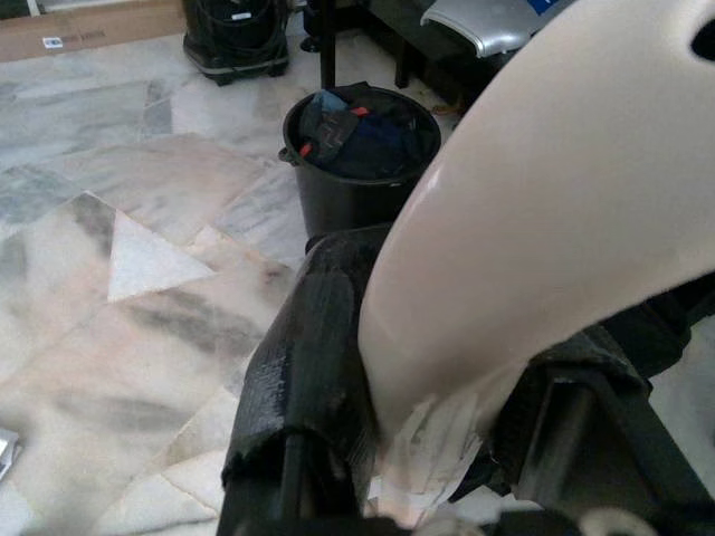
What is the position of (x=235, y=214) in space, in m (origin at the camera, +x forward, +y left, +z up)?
(1.057, 0.286, 0.110)

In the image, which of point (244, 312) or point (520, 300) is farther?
point (244, 312)

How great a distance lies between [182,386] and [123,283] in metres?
0.277

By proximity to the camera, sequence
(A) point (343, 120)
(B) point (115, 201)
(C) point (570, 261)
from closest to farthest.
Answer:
(C) point (570, 261) → (A) point (343, 120) → (B) point (115, 201)

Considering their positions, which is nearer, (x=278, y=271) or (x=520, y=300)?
(x=520, y=300)

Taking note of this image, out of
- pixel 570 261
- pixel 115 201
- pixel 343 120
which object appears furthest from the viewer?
pixel 115 201

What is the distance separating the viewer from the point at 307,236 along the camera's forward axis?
1.024 m

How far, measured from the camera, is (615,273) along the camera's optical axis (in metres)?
0.063

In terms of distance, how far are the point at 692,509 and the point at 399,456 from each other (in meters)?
0.049

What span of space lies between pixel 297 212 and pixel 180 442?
544 millimetres

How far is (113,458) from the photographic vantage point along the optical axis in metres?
0.736

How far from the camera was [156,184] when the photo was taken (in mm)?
1109

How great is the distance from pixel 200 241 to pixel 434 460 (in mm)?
1001

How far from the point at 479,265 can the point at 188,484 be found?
0.791 m

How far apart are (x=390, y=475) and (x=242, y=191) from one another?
1089 millimetres

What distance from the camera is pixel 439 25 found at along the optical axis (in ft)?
2.251

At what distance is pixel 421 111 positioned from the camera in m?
0.873

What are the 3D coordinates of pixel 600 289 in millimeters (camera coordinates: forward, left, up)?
(66, -35, -4)

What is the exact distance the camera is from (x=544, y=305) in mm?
69

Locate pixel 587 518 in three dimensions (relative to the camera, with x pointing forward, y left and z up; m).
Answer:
(0.080, -0.040, -0.045)

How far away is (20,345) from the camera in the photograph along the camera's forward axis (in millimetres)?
846

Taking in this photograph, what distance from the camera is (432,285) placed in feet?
0.244

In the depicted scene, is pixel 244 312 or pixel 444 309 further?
pixel 244 312
